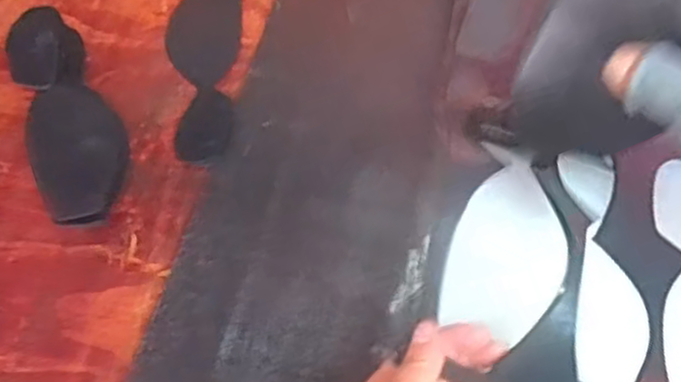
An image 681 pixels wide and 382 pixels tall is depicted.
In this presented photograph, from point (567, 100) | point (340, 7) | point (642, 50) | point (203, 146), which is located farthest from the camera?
point (340, 7)

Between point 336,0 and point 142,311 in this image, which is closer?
point 142,311

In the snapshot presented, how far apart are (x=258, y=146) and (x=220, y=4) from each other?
0.152 metres

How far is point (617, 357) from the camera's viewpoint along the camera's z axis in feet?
1.428

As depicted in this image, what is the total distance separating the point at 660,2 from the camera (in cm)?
36.0

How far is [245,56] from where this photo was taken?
1.944 feet

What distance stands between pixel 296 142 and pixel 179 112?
100 mm

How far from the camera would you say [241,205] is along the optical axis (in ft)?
1.692

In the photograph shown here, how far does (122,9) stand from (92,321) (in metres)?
0.285

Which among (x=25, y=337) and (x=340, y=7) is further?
(x=340, y=7)

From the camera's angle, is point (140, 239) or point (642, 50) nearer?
point (642, 50)

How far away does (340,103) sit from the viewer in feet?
1.833

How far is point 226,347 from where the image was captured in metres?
0.461

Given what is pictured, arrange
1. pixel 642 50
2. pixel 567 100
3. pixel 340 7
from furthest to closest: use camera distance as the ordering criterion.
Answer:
pixel 340 7, pixel 567 100, pixel 642 50

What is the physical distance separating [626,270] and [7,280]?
406 millimetres

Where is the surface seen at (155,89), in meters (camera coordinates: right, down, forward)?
(-0.148, -0.082, 0.577)

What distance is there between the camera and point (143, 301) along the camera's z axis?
0.484m

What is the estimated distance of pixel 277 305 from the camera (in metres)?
0.479

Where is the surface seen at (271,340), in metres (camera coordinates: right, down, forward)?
(-0.045, 0.097, 0.466)

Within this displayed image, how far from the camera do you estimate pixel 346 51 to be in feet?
1.924

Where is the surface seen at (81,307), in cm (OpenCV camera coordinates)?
(-17.6, 7.9, 48.0)

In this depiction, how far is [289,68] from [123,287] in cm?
21.7

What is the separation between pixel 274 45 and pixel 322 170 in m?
0.131
